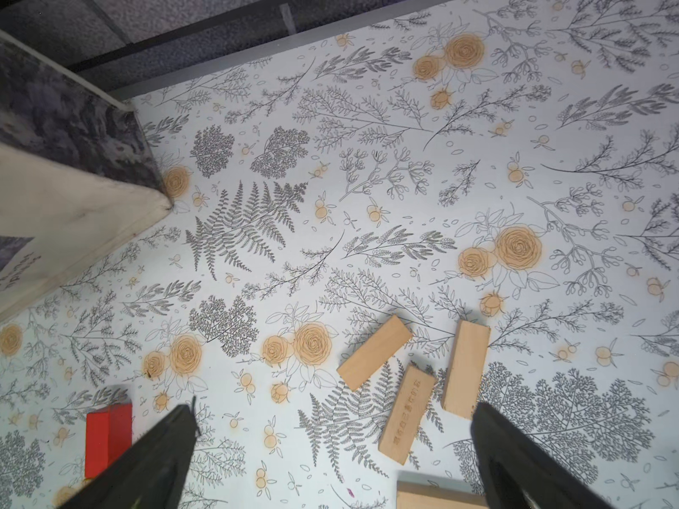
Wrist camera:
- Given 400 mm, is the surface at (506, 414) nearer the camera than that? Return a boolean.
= true
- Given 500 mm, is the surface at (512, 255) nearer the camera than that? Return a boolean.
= true
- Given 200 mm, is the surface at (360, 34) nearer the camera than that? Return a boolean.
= false
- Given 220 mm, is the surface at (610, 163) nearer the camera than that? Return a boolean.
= false
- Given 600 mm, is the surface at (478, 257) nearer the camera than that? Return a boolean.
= true
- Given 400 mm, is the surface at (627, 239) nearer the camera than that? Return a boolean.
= true
